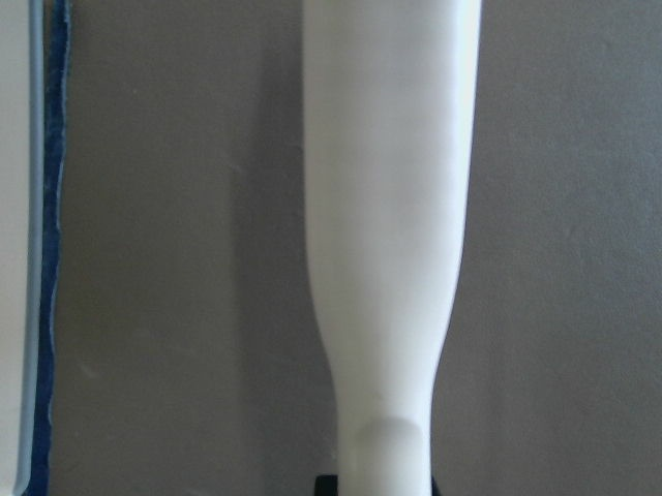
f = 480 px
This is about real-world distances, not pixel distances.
The straight-line distance between pixel x=260, y=409 and pixel x=332, y=307 is 106 millimetres.
Measured from the camera, pixel x=370, y=266 is 121 millimetres away.
As the crow flies, pixel x=18, y=396 to pixel x=460, y=479 is 197 millimetres.
Relative to the camera, pixel x=18, y=396 sits at a depth of 207 millimetres.
Looking at pixel x=338, y=267 and pixel x=460, y=479, what sits nearer the lens is pixel x=338, y=267.
Of pixel x=332, y=307 and pixel x=260, y=409, nearest the camera position is pixel x=332, y=307.
Pixel x=155, y=90 lies at roughly 205 millimetres from the camera.
